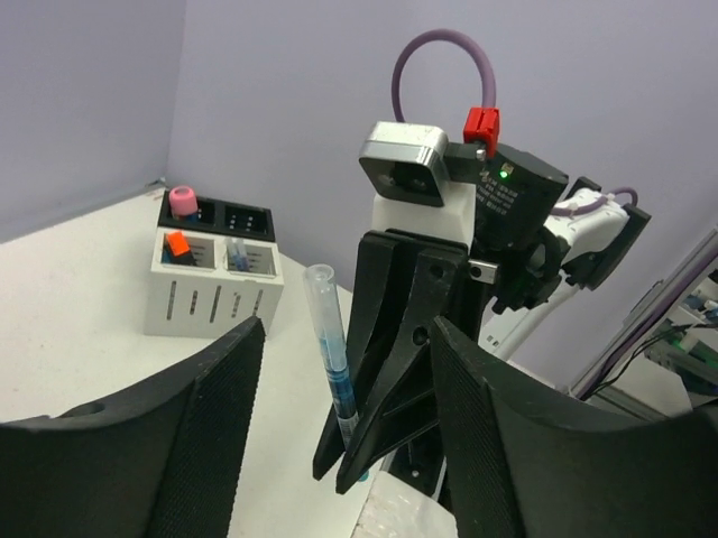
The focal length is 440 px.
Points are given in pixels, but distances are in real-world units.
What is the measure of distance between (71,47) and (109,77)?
0.091 m

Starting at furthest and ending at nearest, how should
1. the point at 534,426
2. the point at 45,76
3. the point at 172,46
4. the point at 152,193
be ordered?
the point at 152,193 → the point at 172,46 → the point at 45,76 → the point at 534,426

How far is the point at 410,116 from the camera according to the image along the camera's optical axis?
30.99 inches

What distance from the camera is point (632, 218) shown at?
48.4 centimetres

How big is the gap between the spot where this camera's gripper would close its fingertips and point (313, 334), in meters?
0.658

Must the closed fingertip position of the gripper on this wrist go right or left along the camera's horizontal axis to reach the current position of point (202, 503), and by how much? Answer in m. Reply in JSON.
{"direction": "left", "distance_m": 0.025}

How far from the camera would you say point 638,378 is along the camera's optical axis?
3.503 ft

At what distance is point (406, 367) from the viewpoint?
0.705 feet

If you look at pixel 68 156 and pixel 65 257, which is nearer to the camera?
pixel 65 257

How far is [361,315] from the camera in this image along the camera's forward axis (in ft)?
0.774

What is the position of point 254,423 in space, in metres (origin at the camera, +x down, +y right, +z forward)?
(0.211, -0.157, 0.611)

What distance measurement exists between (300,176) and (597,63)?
568 mm

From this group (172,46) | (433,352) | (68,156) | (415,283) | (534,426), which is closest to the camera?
(534,426)

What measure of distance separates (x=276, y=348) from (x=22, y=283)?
395 millimetres

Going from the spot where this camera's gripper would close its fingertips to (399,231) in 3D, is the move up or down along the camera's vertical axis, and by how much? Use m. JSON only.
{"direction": "up", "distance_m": 0.048}

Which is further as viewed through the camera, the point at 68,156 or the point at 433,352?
the point at 68,156

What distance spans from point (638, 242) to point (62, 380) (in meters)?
0.894

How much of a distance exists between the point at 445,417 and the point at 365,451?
0.105 m

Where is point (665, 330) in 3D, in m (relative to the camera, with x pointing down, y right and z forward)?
(0.104, 0.542, 0.781)

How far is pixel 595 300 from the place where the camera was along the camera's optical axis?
0.801 m

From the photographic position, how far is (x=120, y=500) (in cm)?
6.2

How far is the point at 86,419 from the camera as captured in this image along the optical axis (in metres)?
0.067

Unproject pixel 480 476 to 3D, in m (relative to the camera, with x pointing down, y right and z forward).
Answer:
(0.039, 0.022, 0.083)

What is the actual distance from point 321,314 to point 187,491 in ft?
0.285

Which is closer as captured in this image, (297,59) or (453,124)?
(453,124)

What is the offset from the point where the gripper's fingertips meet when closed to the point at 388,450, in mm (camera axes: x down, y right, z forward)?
(68, 20, 79)

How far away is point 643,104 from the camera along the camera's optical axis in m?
0.651
